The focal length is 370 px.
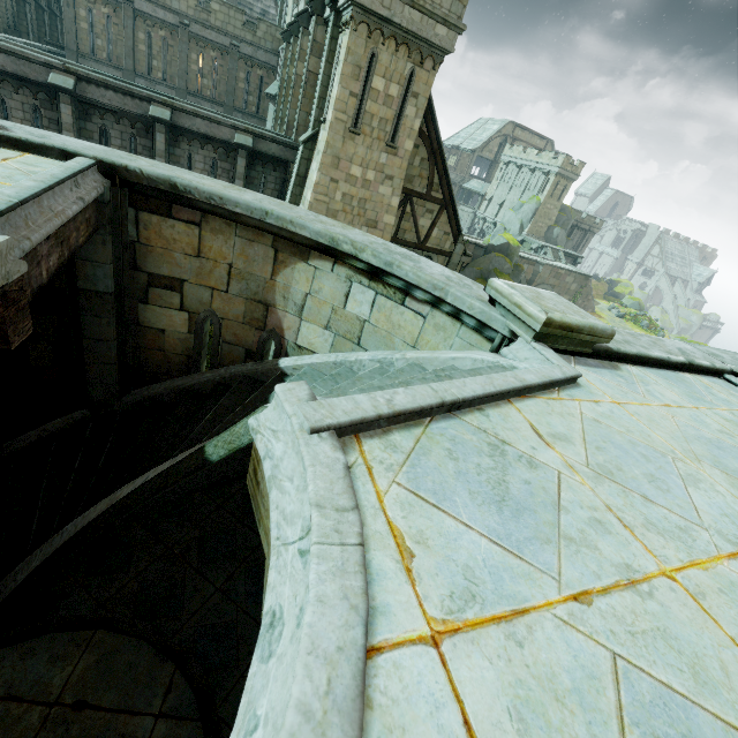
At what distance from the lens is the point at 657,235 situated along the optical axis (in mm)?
78438

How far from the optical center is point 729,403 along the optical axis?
4.07 meters

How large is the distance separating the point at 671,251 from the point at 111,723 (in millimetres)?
105190

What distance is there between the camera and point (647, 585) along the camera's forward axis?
4.96 feet

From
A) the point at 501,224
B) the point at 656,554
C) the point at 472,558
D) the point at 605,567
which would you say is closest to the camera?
the point at 472,558

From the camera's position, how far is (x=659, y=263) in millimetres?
78312

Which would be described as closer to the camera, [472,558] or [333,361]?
[472,558]

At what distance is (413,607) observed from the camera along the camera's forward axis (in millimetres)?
1146

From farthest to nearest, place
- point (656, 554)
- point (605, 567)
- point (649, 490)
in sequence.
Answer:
point (649, 490) > point (656, 554) > point (605, 567)

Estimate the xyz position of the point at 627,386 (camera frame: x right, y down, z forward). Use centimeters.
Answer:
(244, 17, 348)

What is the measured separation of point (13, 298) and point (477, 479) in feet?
9.60

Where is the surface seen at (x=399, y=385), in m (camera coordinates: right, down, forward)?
(0.21, 0.11, 2.54)

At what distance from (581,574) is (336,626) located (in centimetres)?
104

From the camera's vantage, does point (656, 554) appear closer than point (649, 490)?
Yes

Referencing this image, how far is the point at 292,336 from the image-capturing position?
17.7ft

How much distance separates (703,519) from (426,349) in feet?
9.69

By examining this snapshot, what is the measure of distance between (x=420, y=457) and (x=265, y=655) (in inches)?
38.1

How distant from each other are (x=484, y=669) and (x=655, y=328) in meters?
66.8

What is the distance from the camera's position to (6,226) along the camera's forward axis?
2.42 metres

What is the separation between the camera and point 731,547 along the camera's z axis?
6.23 feet

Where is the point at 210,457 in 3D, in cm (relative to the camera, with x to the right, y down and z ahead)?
(-120, 67, 279)

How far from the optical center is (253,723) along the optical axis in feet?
2.98

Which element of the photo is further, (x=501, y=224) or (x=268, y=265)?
(x=501, y=224)
